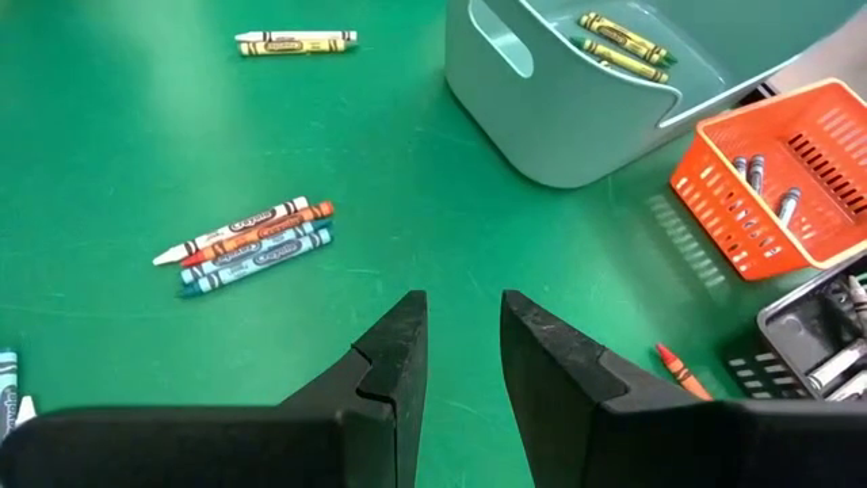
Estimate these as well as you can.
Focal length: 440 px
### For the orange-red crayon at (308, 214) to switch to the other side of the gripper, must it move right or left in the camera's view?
right

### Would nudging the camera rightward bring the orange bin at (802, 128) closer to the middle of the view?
yes

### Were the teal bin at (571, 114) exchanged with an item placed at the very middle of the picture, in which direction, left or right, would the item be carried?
right

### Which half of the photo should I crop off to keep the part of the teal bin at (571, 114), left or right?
left

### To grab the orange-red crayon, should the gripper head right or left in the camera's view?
left

